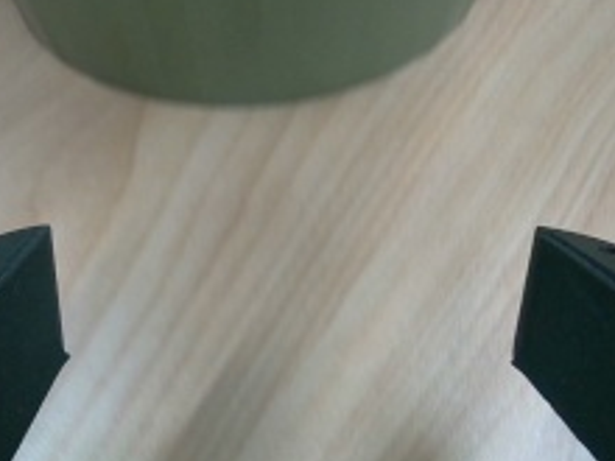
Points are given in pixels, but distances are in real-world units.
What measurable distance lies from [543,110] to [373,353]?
3.42 inches

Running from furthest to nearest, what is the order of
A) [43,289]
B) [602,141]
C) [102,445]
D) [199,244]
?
[602,141] > [199,244] > [102,445] > [43,289]

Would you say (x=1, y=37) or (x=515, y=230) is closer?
(x=515, y=230)

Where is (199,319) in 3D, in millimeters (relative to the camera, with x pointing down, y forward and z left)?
(20, 136, 25)

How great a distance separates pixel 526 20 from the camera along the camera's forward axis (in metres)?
0.192

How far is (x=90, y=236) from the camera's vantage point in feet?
0.480

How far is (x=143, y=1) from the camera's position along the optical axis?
0.140m

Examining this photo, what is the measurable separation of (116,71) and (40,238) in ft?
0.318

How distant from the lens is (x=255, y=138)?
16.5 cm

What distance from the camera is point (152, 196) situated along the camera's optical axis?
0.153 meters

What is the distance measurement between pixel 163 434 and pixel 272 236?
5.3cm

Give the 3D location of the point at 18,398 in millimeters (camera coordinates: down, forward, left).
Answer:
(22, 74, 38)

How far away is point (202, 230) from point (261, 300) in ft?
0.079

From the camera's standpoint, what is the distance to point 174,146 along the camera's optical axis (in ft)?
0.532

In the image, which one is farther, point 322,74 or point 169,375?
point 322,74

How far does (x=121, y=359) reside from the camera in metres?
0.130

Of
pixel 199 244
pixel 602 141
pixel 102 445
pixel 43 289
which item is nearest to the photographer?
pixel 43 289

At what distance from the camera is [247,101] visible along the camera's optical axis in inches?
6.64

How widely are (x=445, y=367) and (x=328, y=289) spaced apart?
31mm

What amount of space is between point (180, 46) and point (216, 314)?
6.8 centimetres

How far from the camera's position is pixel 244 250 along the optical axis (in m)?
0.146

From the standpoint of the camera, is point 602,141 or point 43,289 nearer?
point 43,289

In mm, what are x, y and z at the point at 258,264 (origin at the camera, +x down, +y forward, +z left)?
(8, 144, 12)
